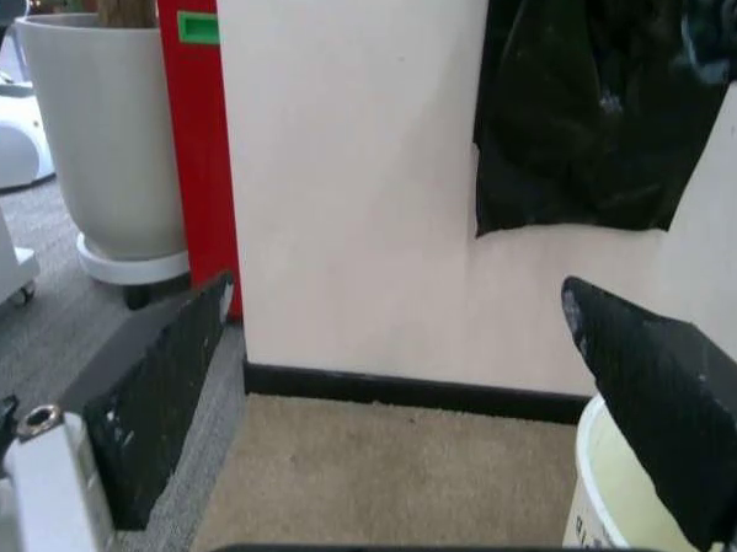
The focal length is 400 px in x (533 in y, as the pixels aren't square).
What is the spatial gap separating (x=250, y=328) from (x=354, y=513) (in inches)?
12.63

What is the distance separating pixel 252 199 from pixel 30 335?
26.49 inches

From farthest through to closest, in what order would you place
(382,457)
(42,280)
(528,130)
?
(42,280), (382,457), (528,130)

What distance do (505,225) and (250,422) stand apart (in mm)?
531

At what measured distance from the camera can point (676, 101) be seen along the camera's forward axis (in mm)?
536

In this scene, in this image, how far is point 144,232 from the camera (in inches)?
36.38

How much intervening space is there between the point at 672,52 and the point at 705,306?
0.356 metres

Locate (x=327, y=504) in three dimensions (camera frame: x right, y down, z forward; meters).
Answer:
(-0.067, 0.280, 0.643)

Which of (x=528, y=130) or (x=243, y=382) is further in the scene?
(x=243, y=382)

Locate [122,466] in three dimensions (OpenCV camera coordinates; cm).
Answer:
(-4.5, 2.6, 7.1)

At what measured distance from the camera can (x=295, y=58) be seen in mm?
590

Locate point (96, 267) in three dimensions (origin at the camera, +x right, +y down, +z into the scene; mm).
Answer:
(-660, -15, 948)

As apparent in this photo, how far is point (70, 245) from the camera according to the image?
1.221 meters

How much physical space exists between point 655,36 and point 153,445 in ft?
2.138

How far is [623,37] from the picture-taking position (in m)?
0.518

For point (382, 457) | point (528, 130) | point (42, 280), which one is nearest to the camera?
point (528, 130)

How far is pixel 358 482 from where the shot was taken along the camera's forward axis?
675 mm

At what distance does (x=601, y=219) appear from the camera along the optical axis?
24.51 inches

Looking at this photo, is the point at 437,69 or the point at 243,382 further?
the point at 243,382

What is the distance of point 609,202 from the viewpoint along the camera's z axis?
0.594 meters

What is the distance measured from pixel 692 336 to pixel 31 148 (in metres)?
1.995

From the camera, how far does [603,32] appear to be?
0.519m

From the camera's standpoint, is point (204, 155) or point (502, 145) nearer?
point (502, 145)
